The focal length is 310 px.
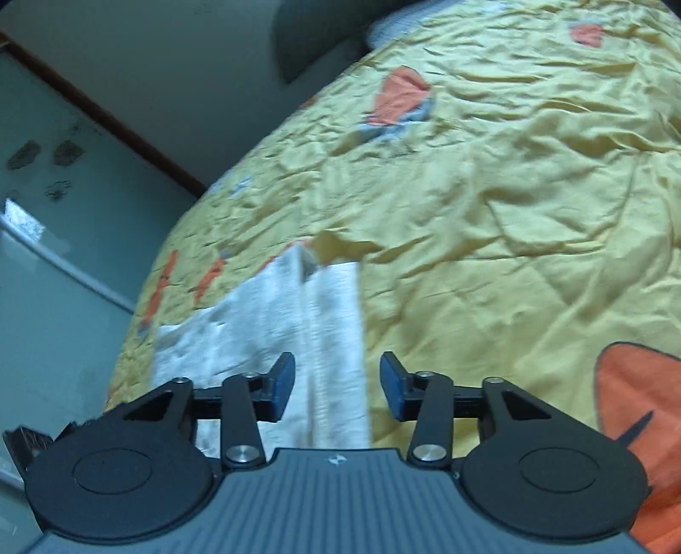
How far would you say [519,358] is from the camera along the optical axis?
0.129m

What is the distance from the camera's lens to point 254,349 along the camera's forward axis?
231 millimetres

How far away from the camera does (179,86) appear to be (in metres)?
1.146

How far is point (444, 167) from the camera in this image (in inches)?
8.91

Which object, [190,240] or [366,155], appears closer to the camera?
[366,155]

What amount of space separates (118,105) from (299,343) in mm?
1722

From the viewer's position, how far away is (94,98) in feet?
3.536

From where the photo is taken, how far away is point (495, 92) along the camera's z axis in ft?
0.753

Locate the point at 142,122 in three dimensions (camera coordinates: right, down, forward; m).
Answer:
(-0.992, -0.832, 1.257)

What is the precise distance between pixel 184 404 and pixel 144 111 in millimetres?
1721

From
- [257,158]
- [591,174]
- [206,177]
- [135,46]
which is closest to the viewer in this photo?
[591,174]

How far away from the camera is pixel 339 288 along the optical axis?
0.754 ft

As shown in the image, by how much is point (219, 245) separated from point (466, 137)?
15.21 inches

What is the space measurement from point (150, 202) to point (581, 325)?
164.2 cm

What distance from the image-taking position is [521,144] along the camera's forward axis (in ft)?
0.591

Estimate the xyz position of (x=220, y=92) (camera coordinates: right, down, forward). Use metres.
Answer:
(-0.531, -0.879, 1.202)

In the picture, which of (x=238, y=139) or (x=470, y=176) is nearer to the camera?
(x=470, y=176)

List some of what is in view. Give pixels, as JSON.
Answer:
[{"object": "glass panel", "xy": [65, 253]}, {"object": "towel", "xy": [273, 324]}]
